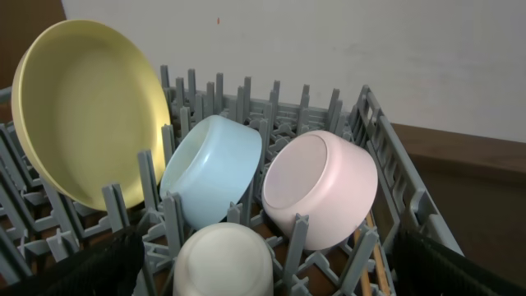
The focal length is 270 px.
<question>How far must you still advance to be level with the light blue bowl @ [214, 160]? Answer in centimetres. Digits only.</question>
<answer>12.6</answer>
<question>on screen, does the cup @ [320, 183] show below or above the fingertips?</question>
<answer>above</answer>
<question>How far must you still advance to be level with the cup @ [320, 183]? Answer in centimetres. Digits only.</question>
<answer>10.9</answer>
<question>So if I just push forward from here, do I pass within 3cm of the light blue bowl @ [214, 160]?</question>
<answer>no</answer>
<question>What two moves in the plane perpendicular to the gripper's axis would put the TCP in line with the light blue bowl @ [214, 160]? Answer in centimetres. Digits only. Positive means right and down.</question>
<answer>(-4.1, 3.6)</answer>
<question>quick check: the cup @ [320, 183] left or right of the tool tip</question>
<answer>right</answer>
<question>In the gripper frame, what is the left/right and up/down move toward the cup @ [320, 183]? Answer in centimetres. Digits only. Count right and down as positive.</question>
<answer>(4.5, 4.8)</answer>
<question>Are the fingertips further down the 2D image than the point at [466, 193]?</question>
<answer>yes</answer>
